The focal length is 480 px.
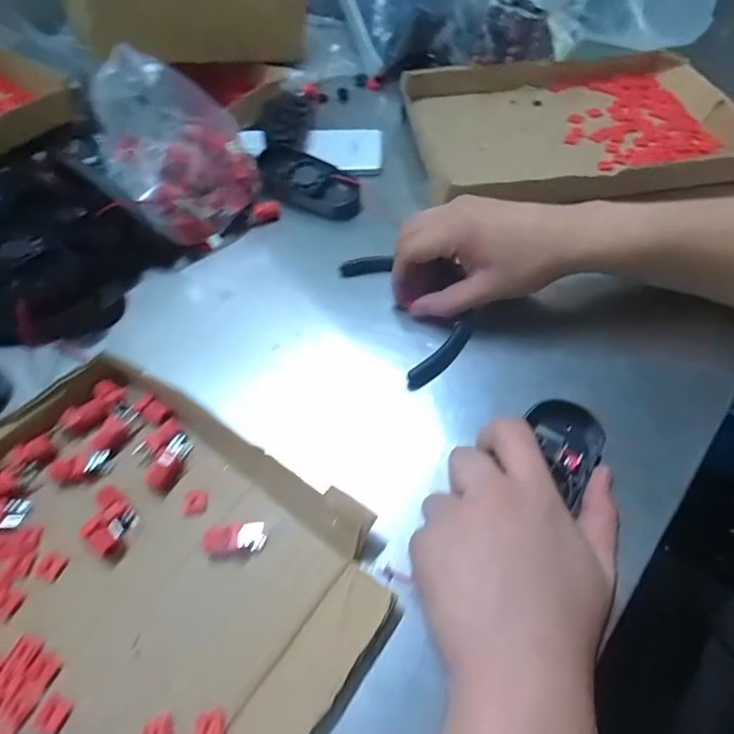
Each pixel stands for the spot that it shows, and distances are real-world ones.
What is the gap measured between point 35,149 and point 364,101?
365 mm

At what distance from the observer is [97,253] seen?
1.275 feet

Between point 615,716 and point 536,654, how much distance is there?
392 millimetres

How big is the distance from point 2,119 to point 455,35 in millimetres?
500

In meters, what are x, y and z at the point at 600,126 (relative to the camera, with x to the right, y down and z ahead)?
(0.257, -0.265, 0.525)

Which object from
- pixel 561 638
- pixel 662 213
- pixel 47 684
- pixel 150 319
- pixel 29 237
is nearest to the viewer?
pixel 561 638

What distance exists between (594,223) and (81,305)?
39.1 cm

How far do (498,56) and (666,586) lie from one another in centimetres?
65.7

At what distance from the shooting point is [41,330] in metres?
0.378

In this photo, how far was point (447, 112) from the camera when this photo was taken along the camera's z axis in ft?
1.669

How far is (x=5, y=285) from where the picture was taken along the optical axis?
0.345 m

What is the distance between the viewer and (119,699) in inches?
9.51

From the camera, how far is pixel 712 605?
517 mm

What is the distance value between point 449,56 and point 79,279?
515mm

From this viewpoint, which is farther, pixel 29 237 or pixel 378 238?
pixel 378 238

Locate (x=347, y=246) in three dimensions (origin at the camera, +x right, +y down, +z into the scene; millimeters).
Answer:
(-19, -118, 466)

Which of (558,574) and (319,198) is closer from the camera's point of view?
(558,574)

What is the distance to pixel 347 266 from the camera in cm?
41.4

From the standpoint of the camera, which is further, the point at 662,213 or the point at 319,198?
the point at 319,198

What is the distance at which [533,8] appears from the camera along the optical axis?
2.098ft

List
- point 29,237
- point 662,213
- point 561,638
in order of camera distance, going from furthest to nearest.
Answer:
point 29,237, point 662,213, point 561,638

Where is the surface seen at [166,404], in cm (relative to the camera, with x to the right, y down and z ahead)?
(-13.8, 2.6, 32.9)

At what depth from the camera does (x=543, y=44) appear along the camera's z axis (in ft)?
1.912
